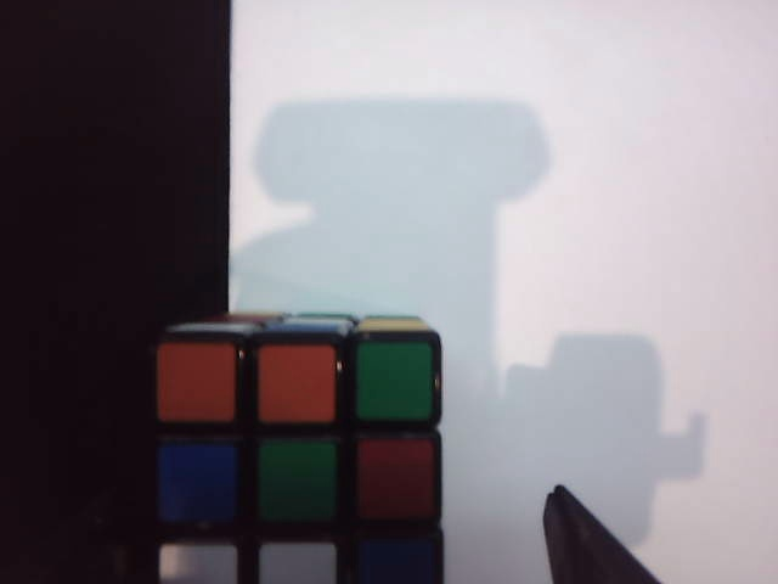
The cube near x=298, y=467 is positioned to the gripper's left.
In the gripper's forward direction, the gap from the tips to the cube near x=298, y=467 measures 1.1 cm.
